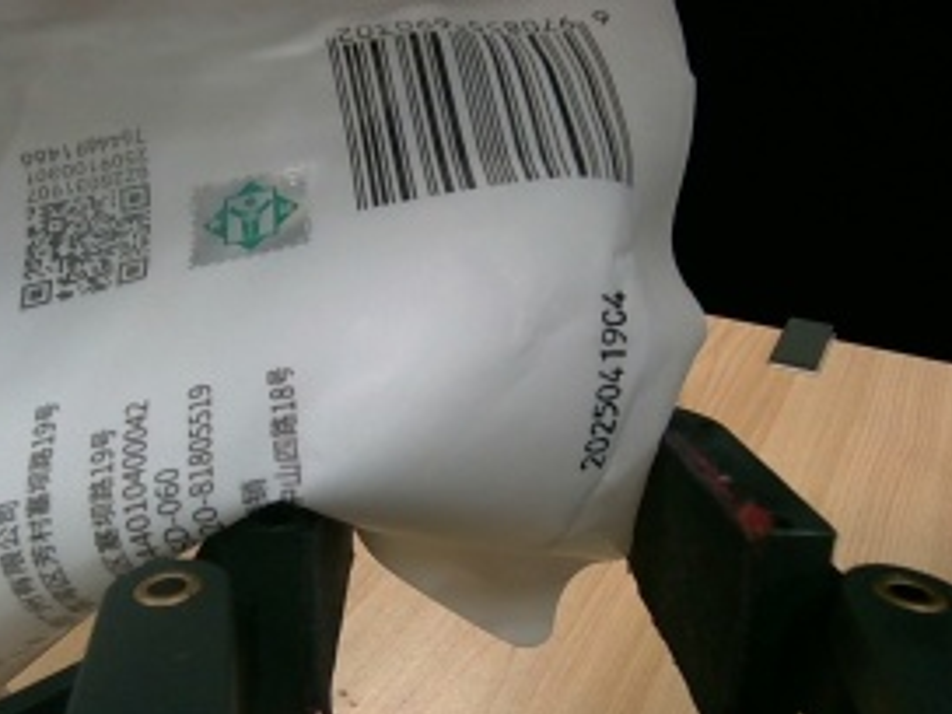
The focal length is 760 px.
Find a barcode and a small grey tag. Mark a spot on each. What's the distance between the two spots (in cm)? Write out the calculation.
Barcode: pixel (481, 106), depth ≈ 7.7 cm
Small grey tag: pixel (253, 218), depth ≈ 7.8 cm
Offset across the image ≈ 2.6 cm
Depth offset = 7.8 - 7.7 = 0.1 cm
Total distance = √(offset across the image² + depth offset²) = √(2.6² + 0.1²) = 2.6 cm
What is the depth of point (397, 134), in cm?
7.7
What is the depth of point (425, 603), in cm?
24.6
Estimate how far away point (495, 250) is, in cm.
7.4
